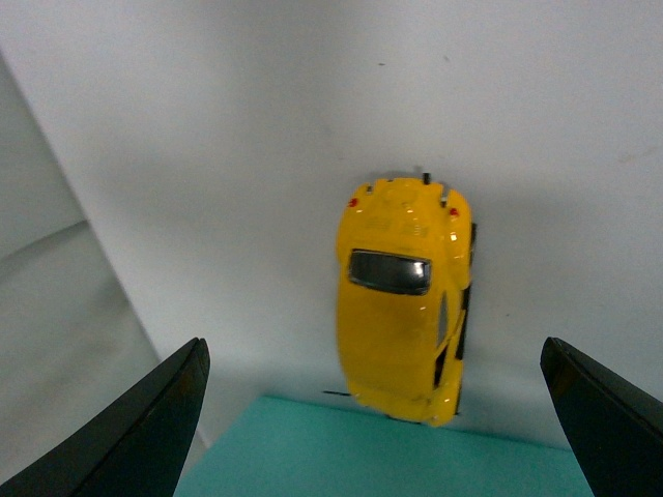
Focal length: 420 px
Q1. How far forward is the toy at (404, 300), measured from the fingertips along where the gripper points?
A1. 2.5 centimetres

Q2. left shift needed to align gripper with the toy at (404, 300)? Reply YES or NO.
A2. NO

